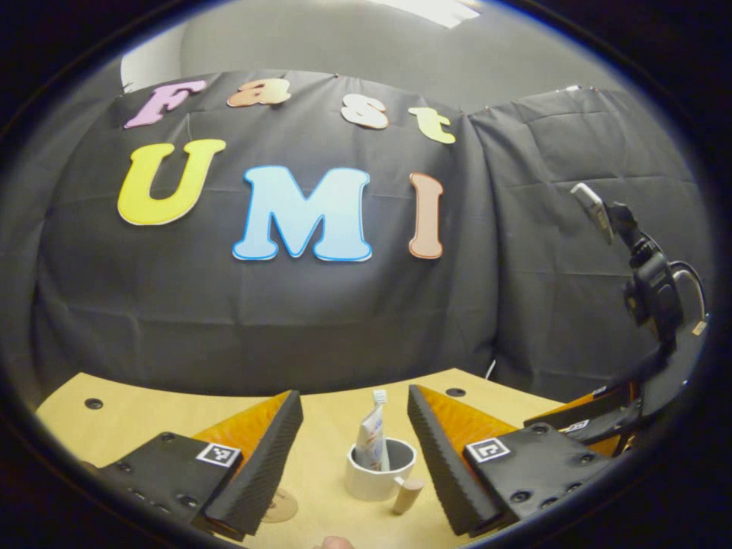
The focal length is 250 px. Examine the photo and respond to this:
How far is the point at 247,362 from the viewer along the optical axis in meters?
0.627

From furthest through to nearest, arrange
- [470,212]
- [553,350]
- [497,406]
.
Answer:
[470,212]
[553,350]
[497,406]

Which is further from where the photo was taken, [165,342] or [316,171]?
[316,171]

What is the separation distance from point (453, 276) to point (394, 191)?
0.478 metres

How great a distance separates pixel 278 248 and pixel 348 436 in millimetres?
609

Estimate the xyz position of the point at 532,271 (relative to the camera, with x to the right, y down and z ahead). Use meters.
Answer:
(0.766, -0.021, 0.934)

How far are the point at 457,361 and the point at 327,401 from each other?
2.320 ft

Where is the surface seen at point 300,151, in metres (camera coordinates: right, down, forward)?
(-0.232, -0.520, 0.775)

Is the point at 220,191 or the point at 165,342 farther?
the point at 220,191

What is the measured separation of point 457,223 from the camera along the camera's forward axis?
1062mm

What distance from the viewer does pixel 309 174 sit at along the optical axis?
78.4 centimetres

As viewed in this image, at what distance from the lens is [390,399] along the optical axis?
0.592m

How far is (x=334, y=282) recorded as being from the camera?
30.66 inches

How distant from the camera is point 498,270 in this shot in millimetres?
1100

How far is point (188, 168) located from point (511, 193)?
1.409 m

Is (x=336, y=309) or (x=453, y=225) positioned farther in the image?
(x=453, y=225)

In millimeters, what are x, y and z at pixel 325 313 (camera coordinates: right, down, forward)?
(-128, 138, 755)

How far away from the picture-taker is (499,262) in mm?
1098

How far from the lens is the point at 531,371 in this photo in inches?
33.56

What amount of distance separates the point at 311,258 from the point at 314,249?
0.032 m

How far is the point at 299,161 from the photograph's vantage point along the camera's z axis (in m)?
0.770

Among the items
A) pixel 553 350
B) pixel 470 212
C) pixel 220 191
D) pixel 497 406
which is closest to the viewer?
pixel 497 406

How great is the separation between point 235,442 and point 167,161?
94.4cm
